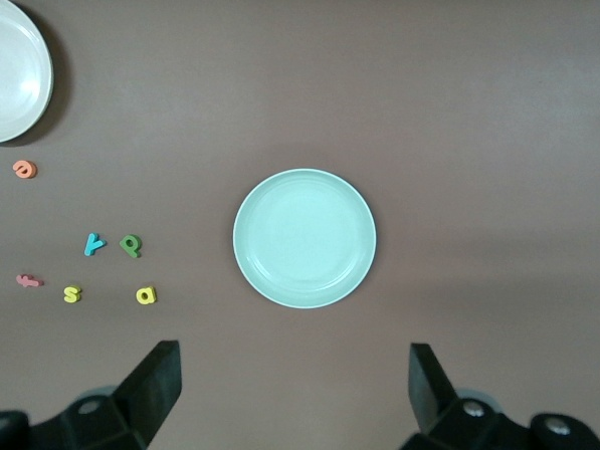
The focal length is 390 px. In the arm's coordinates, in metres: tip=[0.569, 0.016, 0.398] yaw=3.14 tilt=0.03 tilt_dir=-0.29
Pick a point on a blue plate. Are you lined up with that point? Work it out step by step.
Blue plate: at (305, 226)
Where the gripper would land: (321, 222)
Gap right in the image ≈ -0.024 m
Gap up in the image ≈ -0.005 m
Image right, in the arm's axes = (cos(yaw), sin(yaw)) = (cos(3.14), sin(3.14)) = (-1.000, 0.002)
Image up, in the arm's axes = (-sin(yaw), cos(yaw)) = (-0.002, -1.000)
Move = gap right · image right + gap up · image up = -0.024 · (-1.000, 0.002) + (-0.005) · (-0.002, -1.000) = (0.024, 0.005) m
Target = tip + move = (0.569, 0.016) + (0.024, 0.005) = (0.593, 0.021) m
Distance to move = √(0.024² + 0.005²) = 0.025 m
Lined up (within 0.02 m)? 0.025 ≥ 0.02, so no
